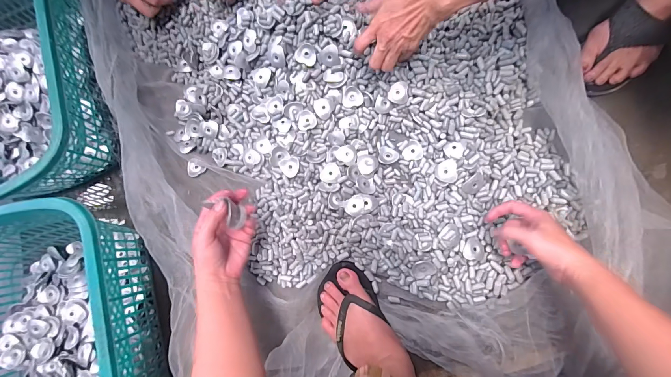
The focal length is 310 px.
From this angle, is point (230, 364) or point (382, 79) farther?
point (382, 79)

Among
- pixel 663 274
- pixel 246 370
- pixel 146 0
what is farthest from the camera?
pixel 146 0

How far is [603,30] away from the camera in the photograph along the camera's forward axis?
18.24 inches

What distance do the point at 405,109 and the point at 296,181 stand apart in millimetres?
221

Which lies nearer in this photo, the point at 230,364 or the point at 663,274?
the point at 230,364

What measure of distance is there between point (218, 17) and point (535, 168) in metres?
0.618

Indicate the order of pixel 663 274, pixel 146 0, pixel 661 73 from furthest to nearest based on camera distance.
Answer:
pixel 146 0 > pixel 661 73 > pixel 663 274

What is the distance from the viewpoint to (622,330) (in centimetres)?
28.8

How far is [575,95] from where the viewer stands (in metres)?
0.422

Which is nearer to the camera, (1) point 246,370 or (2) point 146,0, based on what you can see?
(1) point 246,370

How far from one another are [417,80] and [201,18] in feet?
1.386

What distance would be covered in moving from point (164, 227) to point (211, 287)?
0.195 m

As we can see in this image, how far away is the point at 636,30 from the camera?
0.443 m

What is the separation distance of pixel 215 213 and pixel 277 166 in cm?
16.4

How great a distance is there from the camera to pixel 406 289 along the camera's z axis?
0.490 metres

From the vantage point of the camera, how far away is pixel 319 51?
51.7 centimetres

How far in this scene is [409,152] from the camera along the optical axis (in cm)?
52.2

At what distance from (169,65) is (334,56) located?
34.1 cm

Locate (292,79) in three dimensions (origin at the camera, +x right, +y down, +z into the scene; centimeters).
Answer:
(-7.6, -19.4, 54.1)

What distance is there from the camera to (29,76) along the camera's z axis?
22.32 inches

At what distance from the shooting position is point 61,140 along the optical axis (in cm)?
45.1

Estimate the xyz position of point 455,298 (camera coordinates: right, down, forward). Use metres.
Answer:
(0.187, 0.172, 0.476)

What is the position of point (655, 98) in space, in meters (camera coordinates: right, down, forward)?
(0.487, -0.137, 0.465)
